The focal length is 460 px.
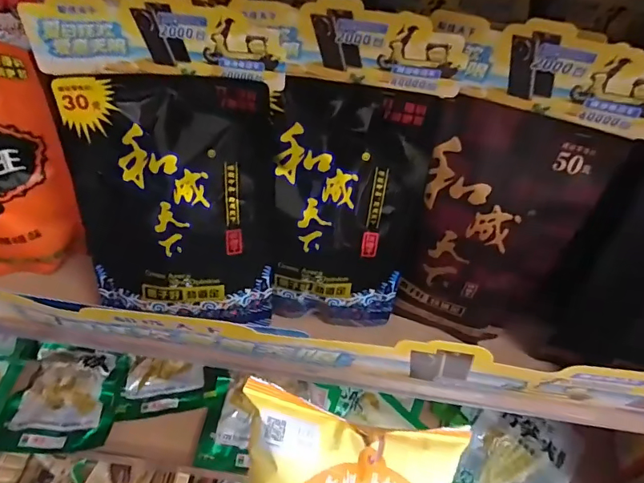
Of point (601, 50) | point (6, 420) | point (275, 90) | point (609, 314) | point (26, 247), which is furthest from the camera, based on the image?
point (6, 420)

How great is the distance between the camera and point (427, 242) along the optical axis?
1.199 feet

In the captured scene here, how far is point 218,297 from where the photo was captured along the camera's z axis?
0.37 meters

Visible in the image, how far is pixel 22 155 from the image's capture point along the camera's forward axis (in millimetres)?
352

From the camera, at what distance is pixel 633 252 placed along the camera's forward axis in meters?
0.32

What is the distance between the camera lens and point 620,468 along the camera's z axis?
66.7 cm

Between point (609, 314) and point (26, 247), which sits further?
point (26, 247)

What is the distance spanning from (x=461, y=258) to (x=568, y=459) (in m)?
0.53

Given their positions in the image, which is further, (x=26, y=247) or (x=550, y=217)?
(x=26, y=247)

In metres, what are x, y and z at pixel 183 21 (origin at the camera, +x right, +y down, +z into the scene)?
(-0.083, -0.133, 0.272)

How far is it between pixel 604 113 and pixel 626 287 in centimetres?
13.6

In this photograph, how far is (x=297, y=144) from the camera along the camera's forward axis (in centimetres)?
33.3

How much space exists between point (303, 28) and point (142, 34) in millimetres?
98

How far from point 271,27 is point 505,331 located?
31.3cm

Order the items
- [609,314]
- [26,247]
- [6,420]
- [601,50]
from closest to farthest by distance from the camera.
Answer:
[601,50] → [609,314] → [26,247] → [6,420]

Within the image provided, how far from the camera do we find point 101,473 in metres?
0.88

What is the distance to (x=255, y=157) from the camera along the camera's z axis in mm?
333

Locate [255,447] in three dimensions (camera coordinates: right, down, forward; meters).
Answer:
(-0.042, 0.130, 0.288)

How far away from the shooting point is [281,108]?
1.040ft

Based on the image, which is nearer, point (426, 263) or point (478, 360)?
point (478, 360)

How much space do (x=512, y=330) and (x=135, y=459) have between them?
543 millimetres

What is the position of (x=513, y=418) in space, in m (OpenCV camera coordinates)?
(0.285, 0.265, 0.701)

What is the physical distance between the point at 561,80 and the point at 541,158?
5.2 centimetres
